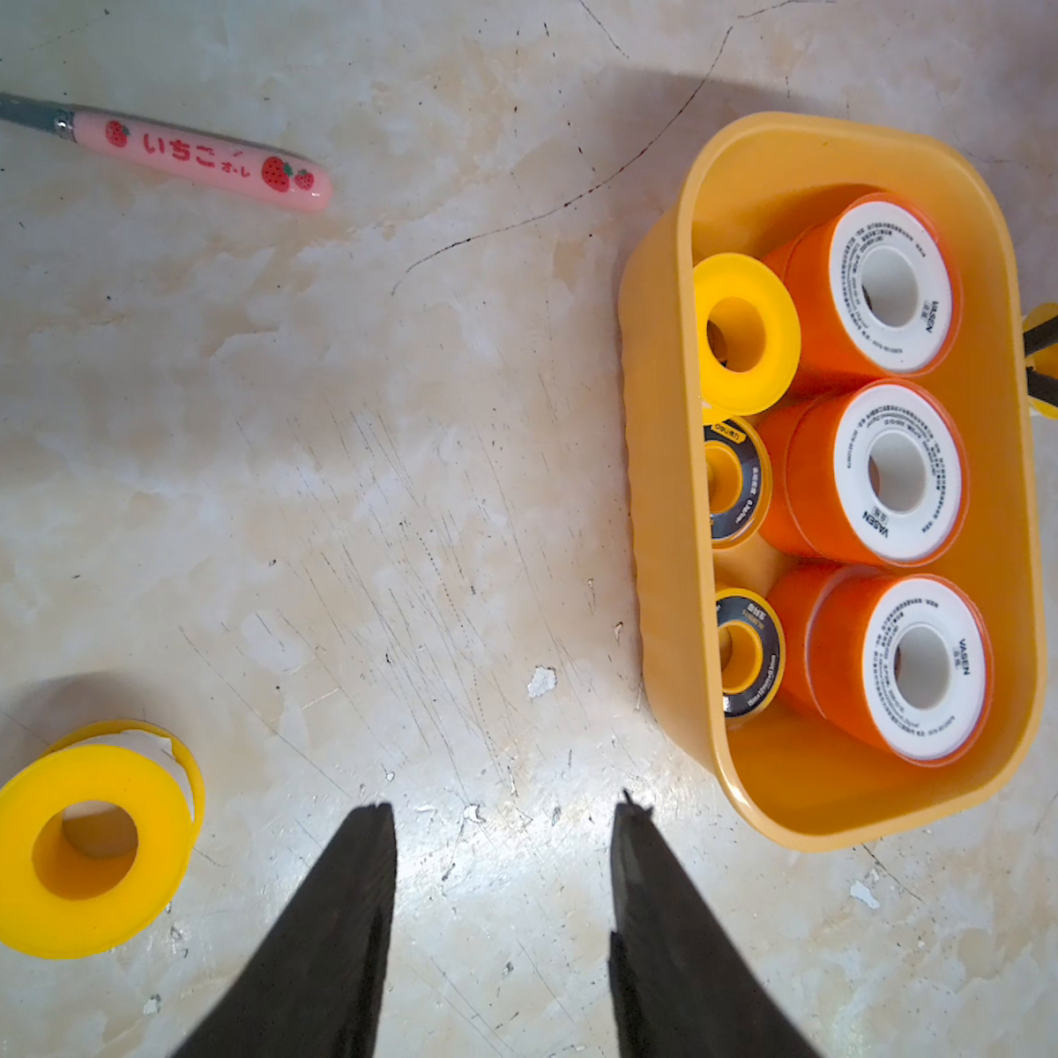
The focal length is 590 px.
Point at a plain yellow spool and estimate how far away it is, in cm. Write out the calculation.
Position in the image: (62, 905)
Edge pixels: (27, 767), (154, 919)
Size in the image = sqrt((154 - 27)^2 + (919 - 767)^2) = 198 px
Real size: about 5.6 cm
Distance from the camera = focal length * real size / size in the image = 590 * 5.6 / 198 = 16.7 cm
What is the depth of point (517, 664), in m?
0.238
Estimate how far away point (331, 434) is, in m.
0.218
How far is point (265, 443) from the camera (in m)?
0.211
